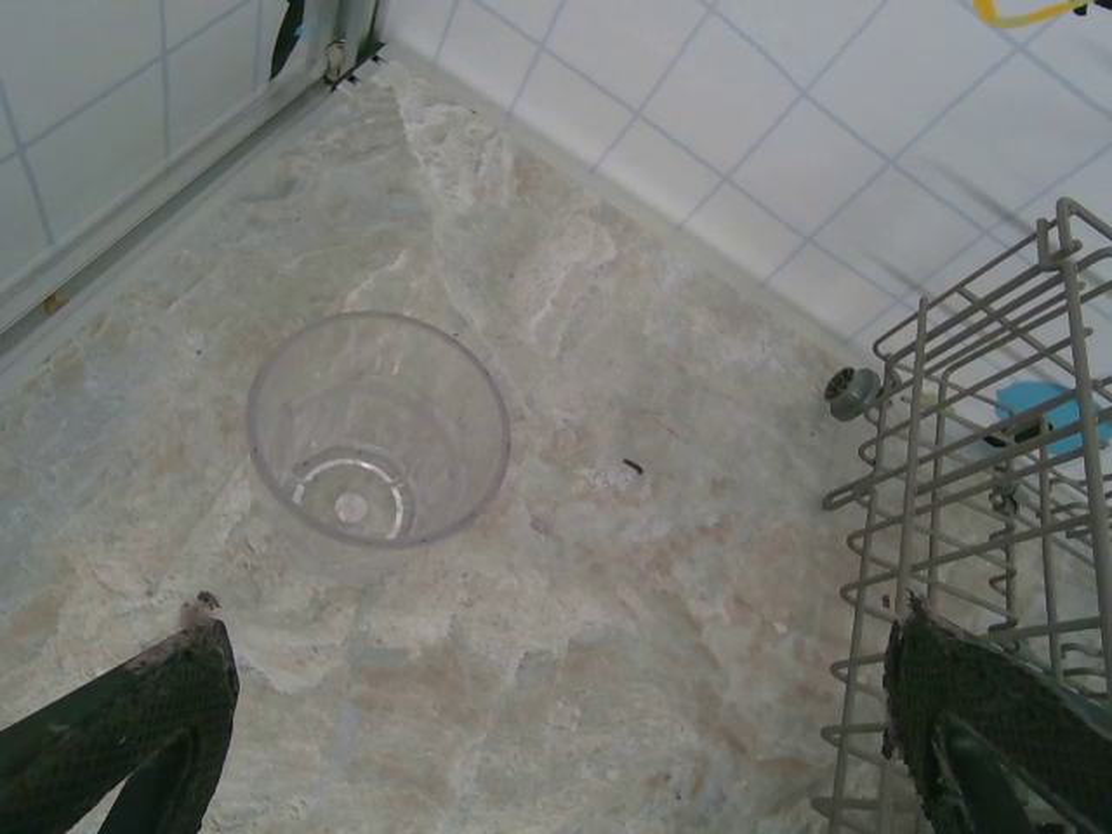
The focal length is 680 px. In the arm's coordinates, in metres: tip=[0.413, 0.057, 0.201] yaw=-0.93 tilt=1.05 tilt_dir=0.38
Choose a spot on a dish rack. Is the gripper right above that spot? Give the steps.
Dish rack: at (973, 522)
Where the gripper would land: (345, 746)
Offset right in the picture ≈ 0.378 m
Offset up in the picture ≈ 0.140 m
Picture right, in the arm's axes = (cos(yaw), sin(yaw)) = (cos(-0.93), sin(-0.93)) = (0.598, -0.802)
Picture up, in the arm's axes = (-sin(yaw), cos(yaw)) = (0.802, 0.598)
Move = offset right * picture right + offset up * picture up = 0.378 * (0.598, -0.802) + 0.140 * (0.802, 0.598) = (0.338, -0.219) m
New position = tip + move = (0.413, 0.057) + (0.338, -0.219) = (0.751, -0.162) m
Length of the move = sqrt(0.338^2 + (-0.219)^2) = 0.403 m
Lined up (within 0.02 m)? 0.403 >= 0.02, so no
